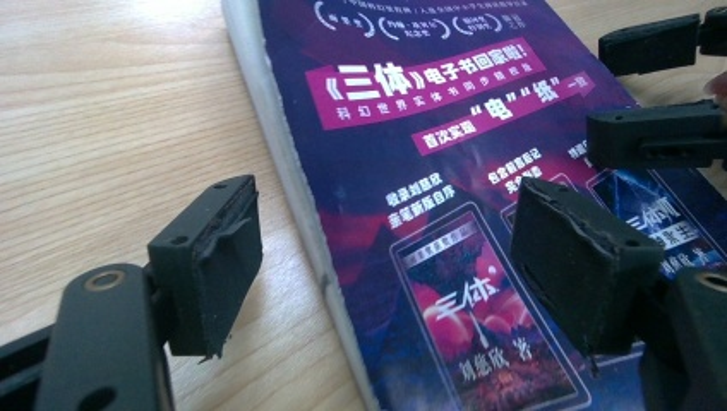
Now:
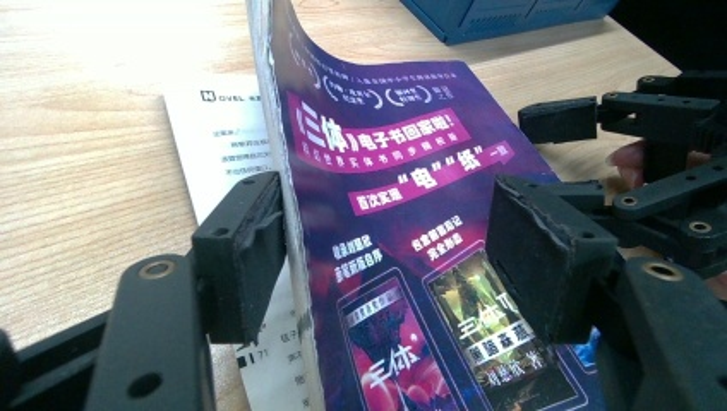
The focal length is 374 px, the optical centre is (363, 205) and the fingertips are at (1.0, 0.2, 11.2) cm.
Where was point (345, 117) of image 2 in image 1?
[408, 55]
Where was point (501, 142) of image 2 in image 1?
[579, 74]
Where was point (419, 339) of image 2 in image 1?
[498, 271]
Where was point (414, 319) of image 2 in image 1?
[492, 252]
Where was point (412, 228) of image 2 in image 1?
[488, 161]
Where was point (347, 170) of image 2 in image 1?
[410, 112]
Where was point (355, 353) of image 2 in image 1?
[416, 290]
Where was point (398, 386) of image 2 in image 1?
[473, 316]
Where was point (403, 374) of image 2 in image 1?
[480, 305]
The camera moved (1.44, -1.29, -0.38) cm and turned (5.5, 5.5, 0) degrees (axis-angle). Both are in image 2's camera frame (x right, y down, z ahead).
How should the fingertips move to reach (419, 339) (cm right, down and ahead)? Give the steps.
Match in image 1: (498, 271)
Lens distortion: small
Corrected for the turn = (498, 271) rotated by (-5.5, -5.5, 0) degrees = (461, 306)
Disparity in x = 461 - 419 = 42 px
Pixels from centre = 461 - 363 = 98 px
Depth = (focal length * move right - pixels from centre * move ahead) / disparity = (374 * 1.44 - 98 * (-0.38)) / 42 = (538.56 - (-37.24)) / 42 = 575.8 / 42 = 13.7 cm
Right of the camera = (x - centre x) * depth / focal length = (419 - 363) * 13.7 / 374 = 2.1 cm
Down from the camera = (y - centre y) * depth / focal length = (339 - 205) * 13.7 / 374 = 4.9 cm
Offset = (right, down, depth) - fingertips = (2.1, 4.9, 13.7) - (1.0, 0.2, 11.2) = (1.1, 4.7, 2.5) cm
Between the fingers? no
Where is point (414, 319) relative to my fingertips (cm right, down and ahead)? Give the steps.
Match in image 1: (492, 252)
Lens distortion: small
Corrected for the turn = (492, 252) rotated by (-5.5, -5.5, 0) degrees = (455, 287)
Disparity in x = 455 - 414 = 41 px
Pixels from centre = 455 - 363 = 92 px
Depth = (focal length * move right - pixels from centre * move ahead) / disparity = (374 * 1.44 - 92 * (-0.38)) / 41 = (538.56 - (-34.96)) / 41 = 573.52 / 41 = 14.0 cm
Right of the camera = (x - centre x) * depth / focal length = (414 - 363) * 14.0 / 374 = 1.9 cm
Down from the camera = (y - centre y) * depth / focal length = (319 - 205) * 14.0 / 374 = 4.3 cm
Offset = (right, down, depth) - fingertips = (1.9, 4.3, 14.0) - (1.0, 0.2, 11.2) = (0.9, 4.1, 2.8) cm
Between the fingers? no
